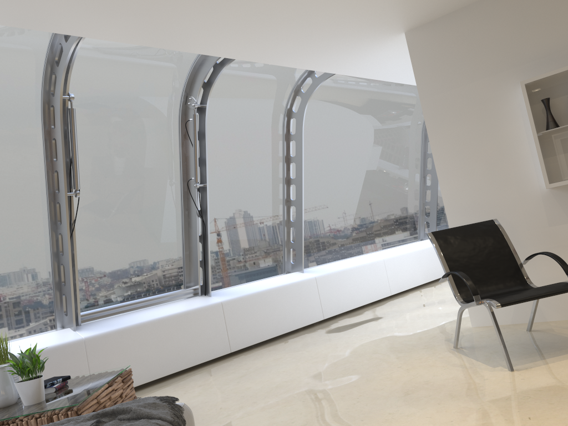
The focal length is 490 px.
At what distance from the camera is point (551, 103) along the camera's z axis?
4.00 m

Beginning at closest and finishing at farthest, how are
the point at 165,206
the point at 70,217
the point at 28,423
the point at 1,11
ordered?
the point at 28,423
the point at 1,11
the point at 70,217
the point at 165,206

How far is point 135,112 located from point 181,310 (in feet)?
7.04

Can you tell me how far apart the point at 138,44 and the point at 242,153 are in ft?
7.96

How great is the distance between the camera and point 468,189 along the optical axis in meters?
4.55

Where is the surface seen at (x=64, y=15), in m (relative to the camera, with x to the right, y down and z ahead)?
(-1.49, -1.34, 3.34)

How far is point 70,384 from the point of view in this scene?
3.45 m

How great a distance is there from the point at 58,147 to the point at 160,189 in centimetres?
125

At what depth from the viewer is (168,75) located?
17.1 ft

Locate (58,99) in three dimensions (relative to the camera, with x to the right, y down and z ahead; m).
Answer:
(-2.00, -1.00, 4.36)

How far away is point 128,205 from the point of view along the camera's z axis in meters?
5.23

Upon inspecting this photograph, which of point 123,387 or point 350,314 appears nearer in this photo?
point 123,387

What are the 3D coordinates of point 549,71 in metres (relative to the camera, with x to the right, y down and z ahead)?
(2.15, -1.15, 3.99)

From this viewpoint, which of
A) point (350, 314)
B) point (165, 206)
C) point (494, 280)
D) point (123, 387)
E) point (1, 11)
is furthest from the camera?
point (350, 314)

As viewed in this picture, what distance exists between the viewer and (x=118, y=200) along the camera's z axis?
16.9 feet

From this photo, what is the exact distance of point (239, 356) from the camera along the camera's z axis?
17.9 ft

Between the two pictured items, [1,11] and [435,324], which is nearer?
[1,11]

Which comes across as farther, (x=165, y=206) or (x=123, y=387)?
(x=165, y=206)

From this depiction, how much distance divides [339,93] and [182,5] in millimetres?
3863

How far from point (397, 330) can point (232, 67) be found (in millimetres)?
3401

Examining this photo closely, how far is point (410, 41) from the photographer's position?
4793 millimetres

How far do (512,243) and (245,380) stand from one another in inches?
105

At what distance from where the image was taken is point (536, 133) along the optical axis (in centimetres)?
407
